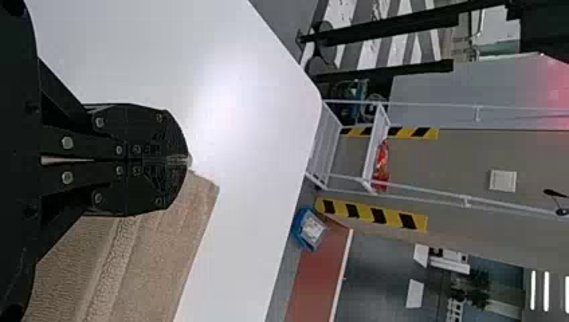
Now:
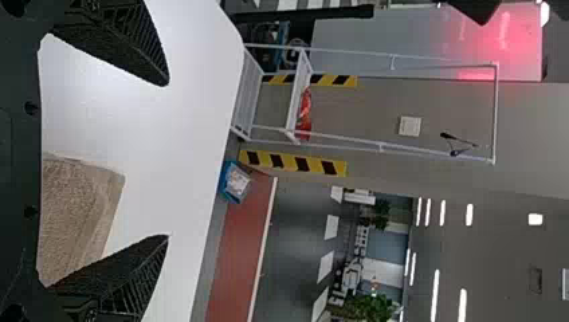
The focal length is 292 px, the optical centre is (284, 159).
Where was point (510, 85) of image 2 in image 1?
out of view
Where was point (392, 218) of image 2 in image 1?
[495, 295]
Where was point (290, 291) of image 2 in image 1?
out of view
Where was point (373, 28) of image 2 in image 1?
[459, 82]
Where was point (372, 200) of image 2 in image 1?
[466, 269]
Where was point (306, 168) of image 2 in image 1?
[383, 220]
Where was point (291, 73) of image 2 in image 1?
[369, 126]
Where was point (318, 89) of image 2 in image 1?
[396, 141]
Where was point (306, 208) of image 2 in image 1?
[384, 268]
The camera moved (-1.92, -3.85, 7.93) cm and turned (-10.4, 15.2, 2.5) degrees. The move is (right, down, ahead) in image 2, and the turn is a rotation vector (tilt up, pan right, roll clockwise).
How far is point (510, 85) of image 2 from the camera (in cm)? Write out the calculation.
In image 1: out of view, so can't triangulate
Depth ≈ 171.4 cm
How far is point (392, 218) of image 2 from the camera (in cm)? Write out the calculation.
In image 1: (495, 295)
Lens distortion: small
With the camera's turn undone = (495, 295) rotated by (10.4, -15.2, -2.5) degrees = (390, 216)
Disparity in x = 390 − 392 = -2 px, too small to triangulate
Depth ≈ 1397.3 cm
